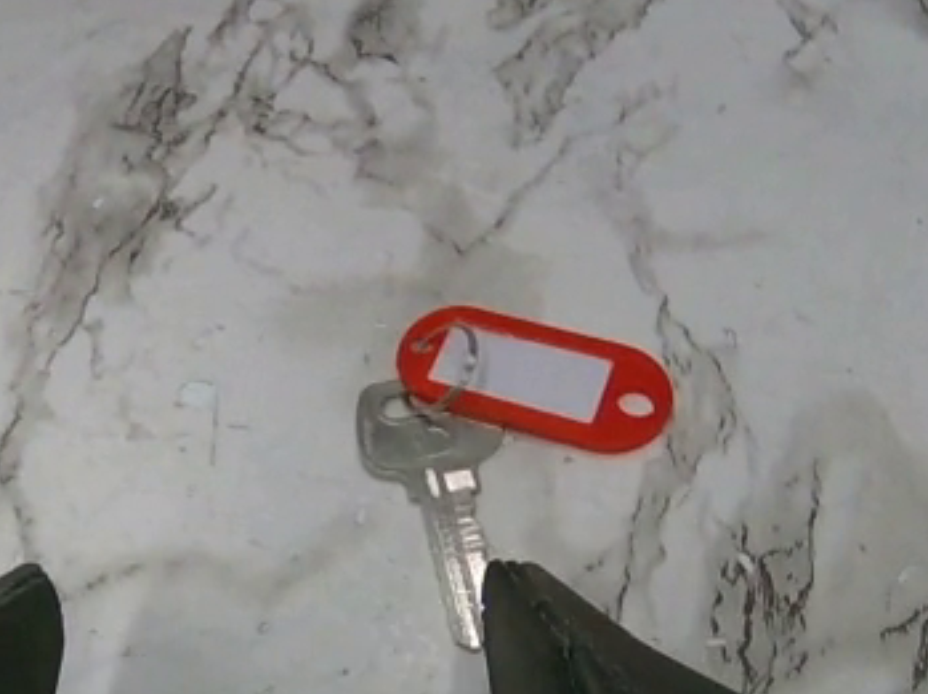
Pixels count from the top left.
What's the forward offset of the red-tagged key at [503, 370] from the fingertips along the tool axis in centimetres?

5cm forward.

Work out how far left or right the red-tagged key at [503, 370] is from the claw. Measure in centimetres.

About 4cm to the right.

